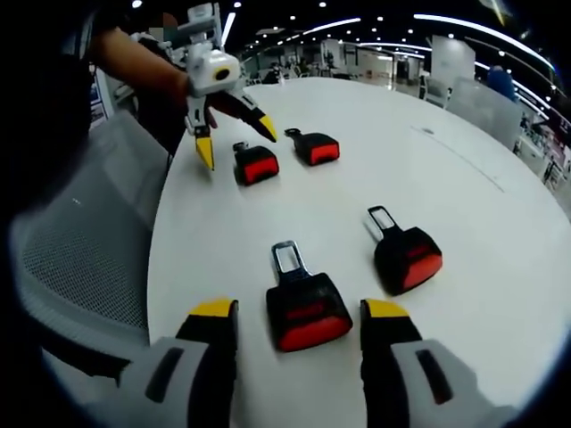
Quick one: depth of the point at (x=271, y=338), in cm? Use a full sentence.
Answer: The camera sees the point at (x=271, y=338) at a depth of 11.6 cm.
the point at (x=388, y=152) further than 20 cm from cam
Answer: Yes.
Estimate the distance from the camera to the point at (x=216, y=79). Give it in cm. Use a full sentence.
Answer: The z-distance from the camera to the point at (x=216, y=79) is 20.0 cm.
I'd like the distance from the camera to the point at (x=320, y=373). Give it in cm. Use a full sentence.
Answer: Looking through the camera, the point at (x=320, y=373) is about 9.5 cm away.
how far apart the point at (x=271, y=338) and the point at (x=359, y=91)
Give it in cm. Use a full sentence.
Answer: The real-world distance between the point at (x=271, y=338) and the point at (x=359, y=91) is approximately 101.3 cm.
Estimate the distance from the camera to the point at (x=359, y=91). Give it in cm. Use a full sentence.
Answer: The photo places the point at (x=359, y=91) at a depth of 73.6 cm.
